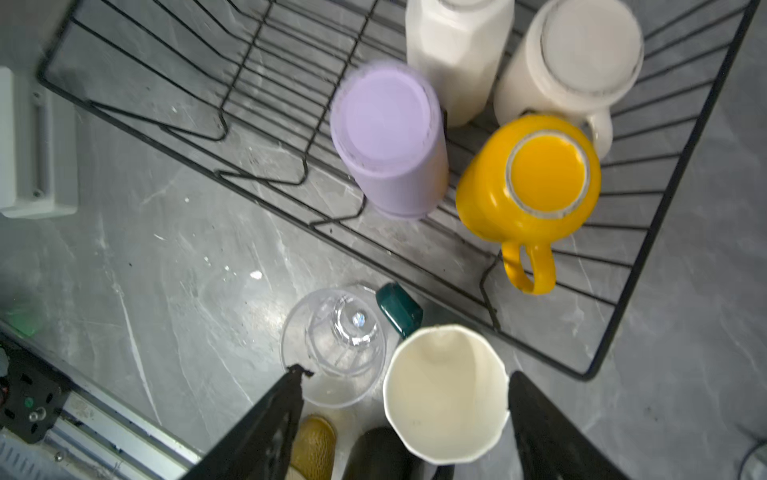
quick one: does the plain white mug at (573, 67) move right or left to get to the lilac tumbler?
left
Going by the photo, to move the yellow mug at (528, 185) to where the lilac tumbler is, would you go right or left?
left
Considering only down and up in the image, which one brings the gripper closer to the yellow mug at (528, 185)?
up
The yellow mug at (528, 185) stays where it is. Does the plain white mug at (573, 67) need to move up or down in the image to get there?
down
